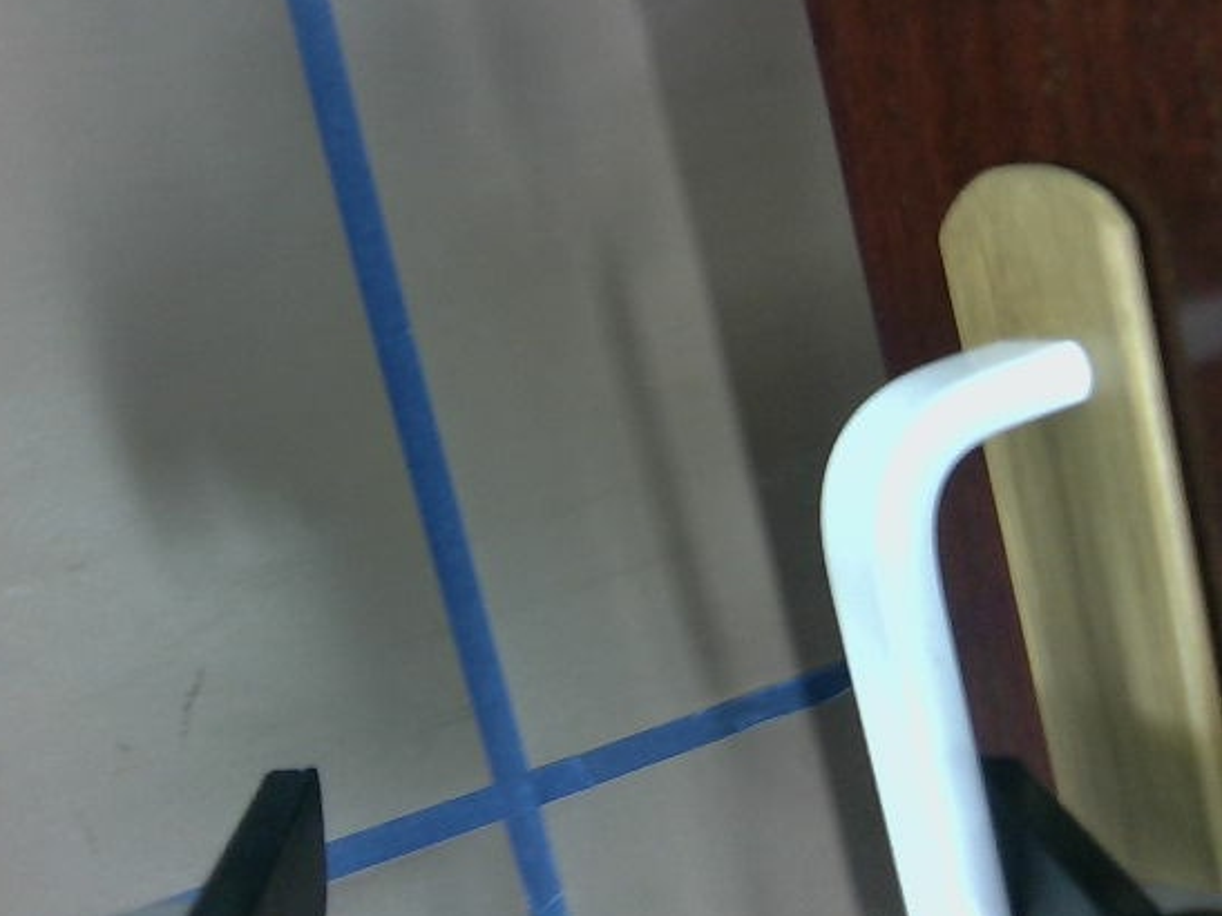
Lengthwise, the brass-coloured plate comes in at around 101 mm.
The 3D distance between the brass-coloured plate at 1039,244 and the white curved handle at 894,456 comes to 37 mm.
